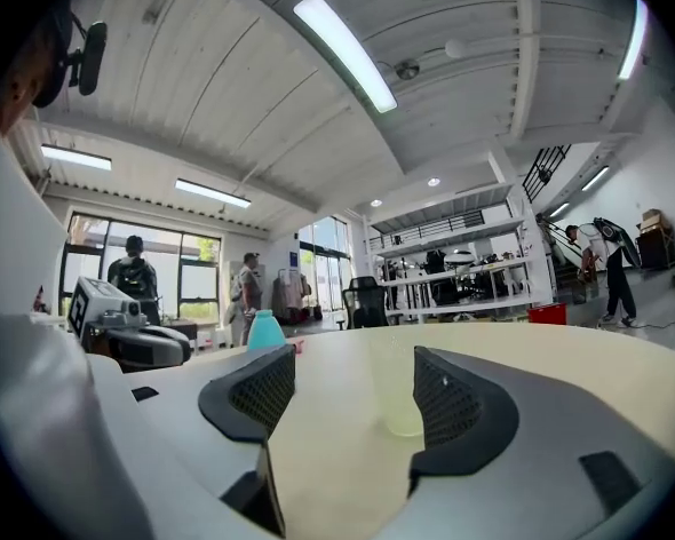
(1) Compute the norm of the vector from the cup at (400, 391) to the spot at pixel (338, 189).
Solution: Just about 3.24 metres.
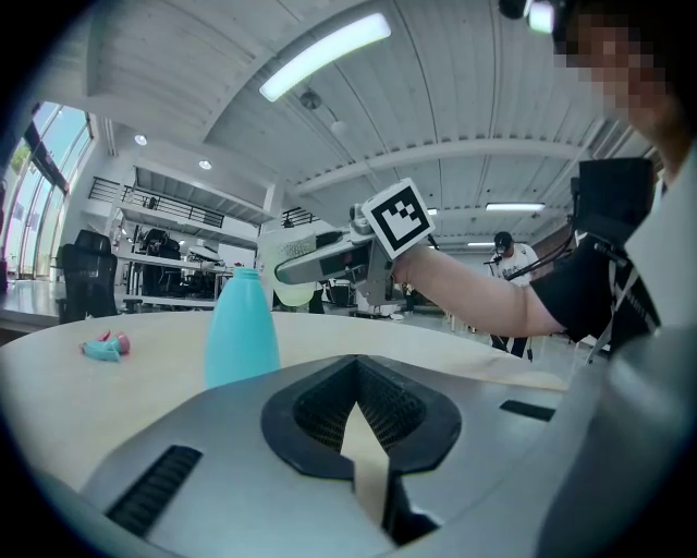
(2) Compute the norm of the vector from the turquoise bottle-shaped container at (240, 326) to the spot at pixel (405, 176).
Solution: Just about 3.04 metres.
